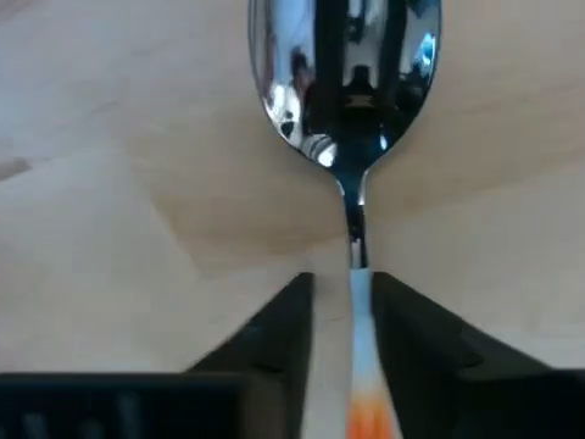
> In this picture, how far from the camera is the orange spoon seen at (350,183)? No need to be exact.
The camera is 9 cm from the orange spoon seen at (350,183).
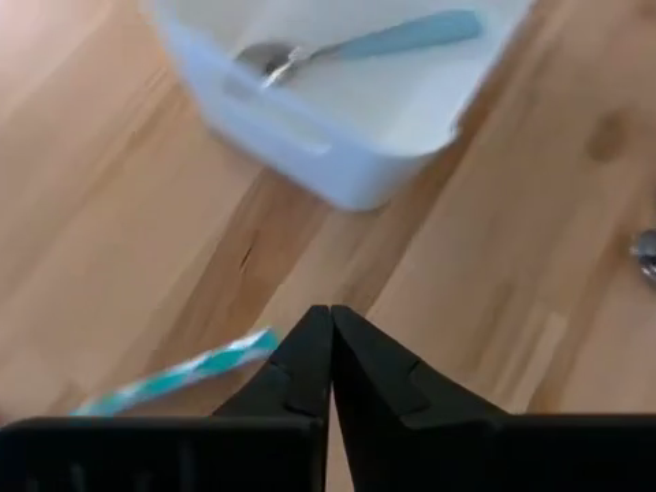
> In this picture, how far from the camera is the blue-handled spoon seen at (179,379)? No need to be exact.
The camera is 20 cm from the blue-handled spoon seen at (179,379).
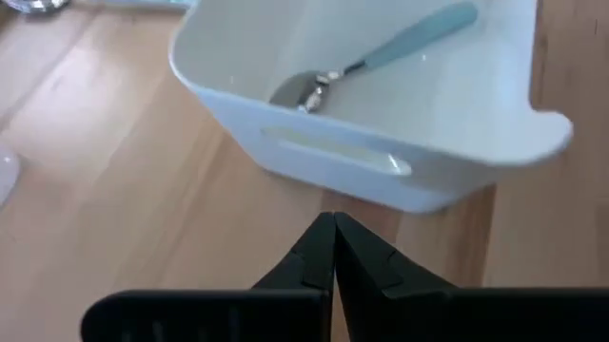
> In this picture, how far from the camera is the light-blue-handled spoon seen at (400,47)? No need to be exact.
The camera is 20 cm from the light-blue-handled spoon seen at (400,47).
